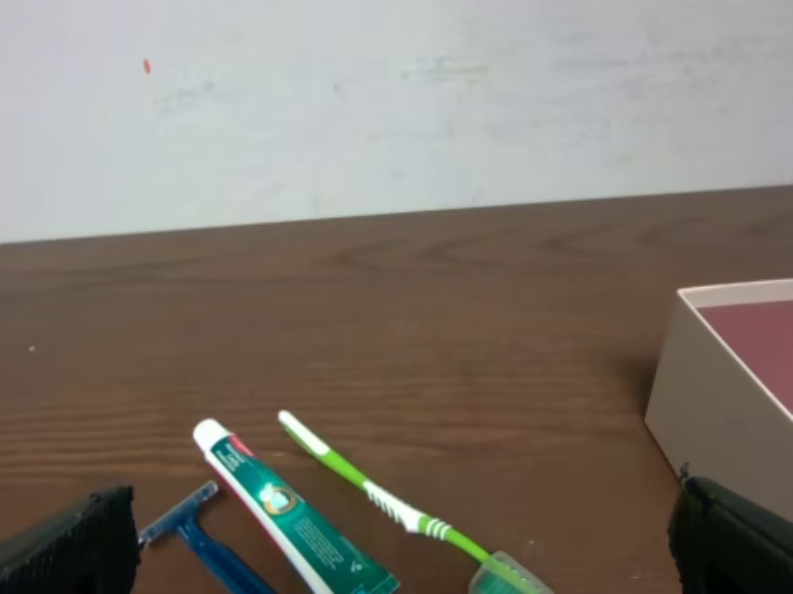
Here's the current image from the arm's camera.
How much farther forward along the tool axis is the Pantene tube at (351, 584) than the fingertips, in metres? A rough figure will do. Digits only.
0.10
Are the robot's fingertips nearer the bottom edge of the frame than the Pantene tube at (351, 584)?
Nope
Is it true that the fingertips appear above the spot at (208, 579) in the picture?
Yep
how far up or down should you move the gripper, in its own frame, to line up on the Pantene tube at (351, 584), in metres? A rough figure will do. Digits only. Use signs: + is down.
0.15
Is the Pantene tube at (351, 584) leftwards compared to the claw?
Yep
